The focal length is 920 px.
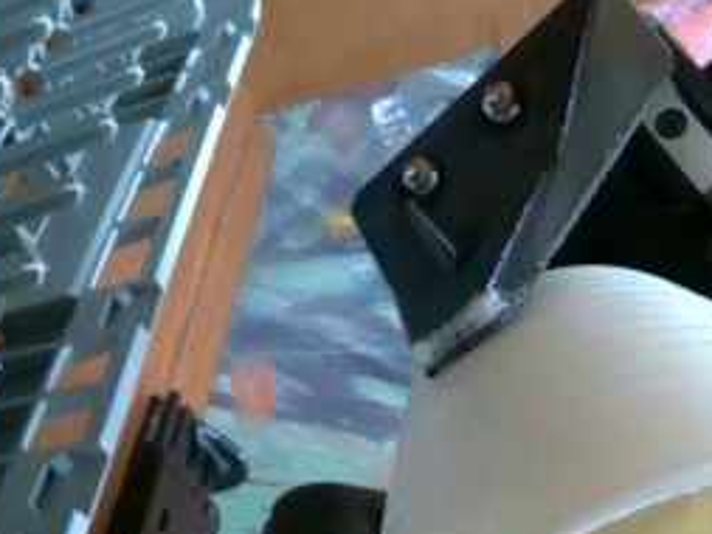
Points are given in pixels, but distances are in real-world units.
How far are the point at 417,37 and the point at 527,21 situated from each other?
3.78 inches

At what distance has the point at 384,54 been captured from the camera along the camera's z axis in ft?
2.713

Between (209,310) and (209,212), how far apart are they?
0.085 meters

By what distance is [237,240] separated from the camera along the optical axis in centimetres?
75.0

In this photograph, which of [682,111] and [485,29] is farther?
[485,29]

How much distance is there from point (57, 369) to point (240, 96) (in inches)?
19.84

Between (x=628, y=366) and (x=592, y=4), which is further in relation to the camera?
(x=592, y=4)

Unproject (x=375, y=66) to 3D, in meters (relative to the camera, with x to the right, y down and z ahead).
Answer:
(0.018, -0.179, 0.832)

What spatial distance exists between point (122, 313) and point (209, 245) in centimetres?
31.6

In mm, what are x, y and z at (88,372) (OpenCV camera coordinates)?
(-106, 42, 363)

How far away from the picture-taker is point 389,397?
1044 mm

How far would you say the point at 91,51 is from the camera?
518mm

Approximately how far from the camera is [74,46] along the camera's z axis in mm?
539

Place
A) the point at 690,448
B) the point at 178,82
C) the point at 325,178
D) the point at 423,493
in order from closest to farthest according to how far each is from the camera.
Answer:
the point at 690,448 → the point at 423,493 → the point at 178,82 → the point at 325,178

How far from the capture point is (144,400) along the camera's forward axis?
0.551m

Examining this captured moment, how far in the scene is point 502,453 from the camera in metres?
0.090

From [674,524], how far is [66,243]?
13.33 inches

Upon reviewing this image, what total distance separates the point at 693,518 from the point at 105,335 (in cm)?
27.9

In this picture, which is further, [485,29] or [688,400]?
[485,29]

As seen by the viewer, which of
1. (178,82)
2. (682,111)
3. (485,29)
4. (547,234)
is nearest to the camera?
(547,234)

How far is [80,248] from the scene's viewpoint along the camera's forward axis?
1.369 feet

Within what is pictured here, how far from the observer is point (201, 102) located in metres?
0.516

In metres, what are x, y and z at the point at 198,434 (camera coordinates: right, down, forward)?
(-0.094, 0.101, 0.546)
